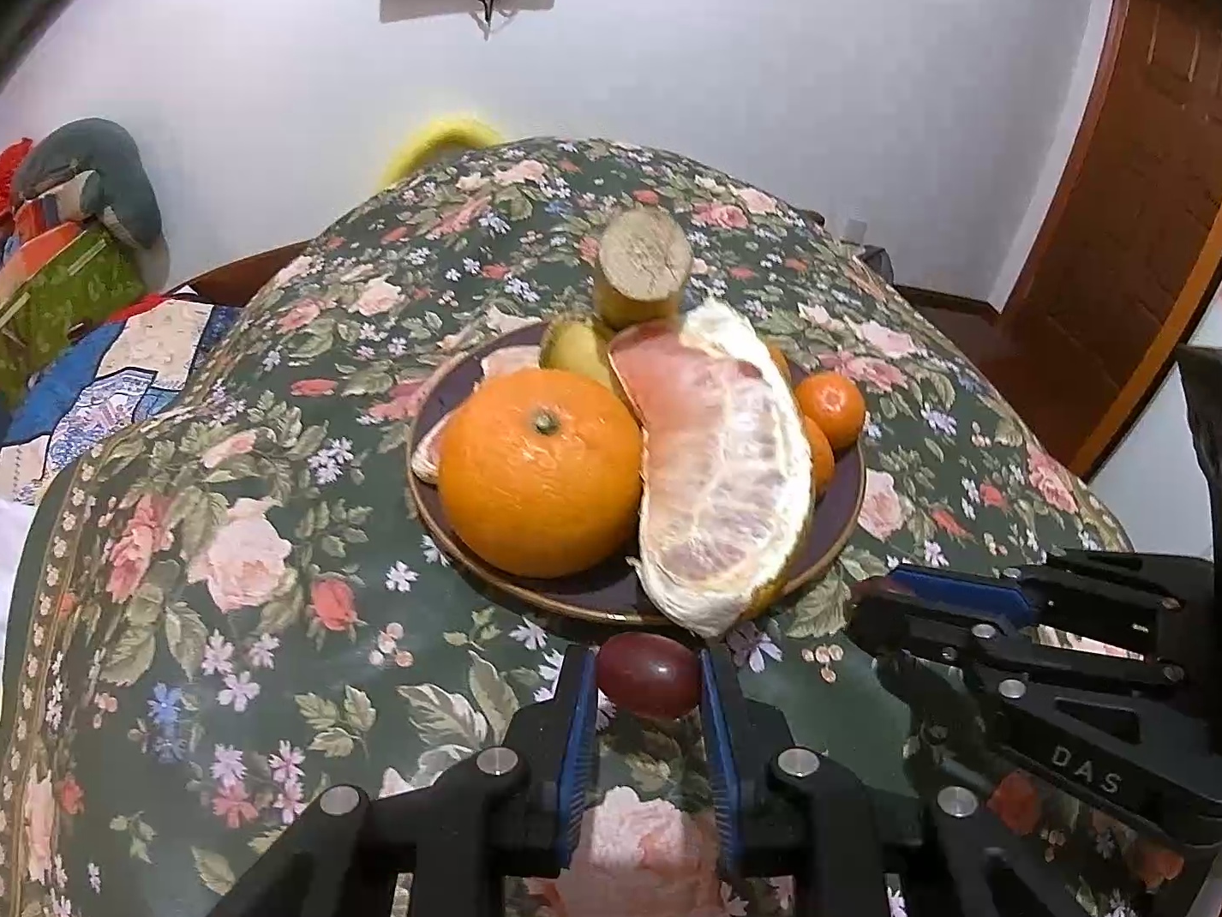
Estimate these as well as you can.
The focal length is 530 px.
So if the pale cut fruit at (727, 453) were to go to where the dark red grape-like fruit at (647, 674) is, what's that move in the camera's left/right, up/down and forward/back? Round it.
Left 2 centimetres; down 5 centimetres; back 3 centimetres.
From what you can see, is the pale cut fruit at (727, 453) narrow enough to fit between fingers opened to 10 centimetres? Yes or no?
Yes.
To drag the pale cut fruit at (727, 453) across to the dark purple plate at (604, 592), does it go up or down in the image?
Down.
